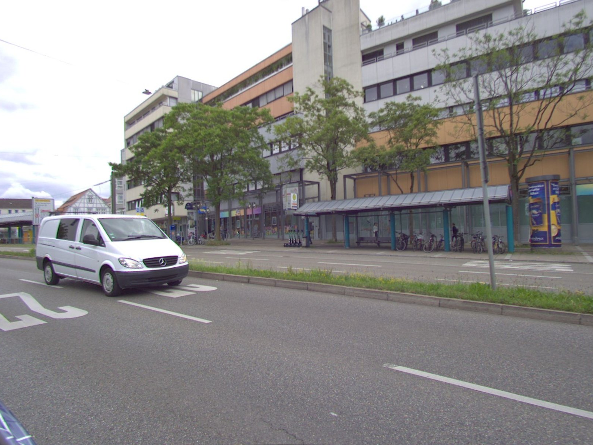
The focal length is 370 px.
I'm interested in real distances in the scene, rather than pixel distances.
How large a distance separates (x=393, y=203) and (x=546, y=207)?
8036mm

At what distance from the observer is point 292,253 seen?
994 inches

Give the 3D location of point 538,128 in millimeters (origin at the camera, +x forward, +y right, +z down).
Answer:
(23384, 15050, -5661)

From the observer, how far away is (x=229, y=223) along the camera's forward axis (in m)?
46.0

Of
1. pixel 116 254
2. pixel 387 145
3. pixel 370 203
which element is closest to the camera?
pixel 116 254

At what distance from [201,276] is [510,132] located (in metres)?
28.0

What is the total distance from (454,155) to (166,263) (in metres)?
31.3

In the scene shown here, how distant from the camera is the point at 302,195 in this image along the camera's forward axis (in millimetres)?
36401

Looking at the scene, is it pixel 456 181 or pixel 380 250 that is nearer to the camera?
pixel 380 250

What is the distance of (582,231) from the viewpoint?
2679cm

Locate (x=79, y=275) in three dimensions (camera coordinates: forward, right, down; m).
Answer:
(8.94, -5.32, 1.27)

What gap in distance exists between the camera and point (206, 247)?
104 ft

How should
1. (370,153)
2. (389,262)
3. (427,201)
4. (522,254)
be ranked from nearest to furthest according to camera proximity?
(389,262) < (522,254) < (427,201) < (370,153)

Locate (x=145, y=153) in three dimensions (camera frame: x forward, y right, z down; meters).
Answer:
(34.50, -14.26, -6.33)

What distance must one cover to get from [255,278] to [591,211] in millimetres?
27738

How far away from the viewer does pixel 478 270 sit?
14.2 m

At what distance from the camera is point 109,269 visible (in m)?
8.31

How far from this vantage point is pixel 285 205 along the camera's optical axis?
37.4 metres

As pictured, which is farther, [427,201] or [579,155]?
[579,155]

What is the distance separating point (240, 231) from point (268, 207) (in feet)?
22.0

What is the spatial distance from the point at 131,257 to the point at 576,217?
1173 inches

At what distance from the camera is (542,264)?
1640 centimetres

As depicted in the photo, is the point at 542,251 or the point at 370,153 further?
the point at 370,153
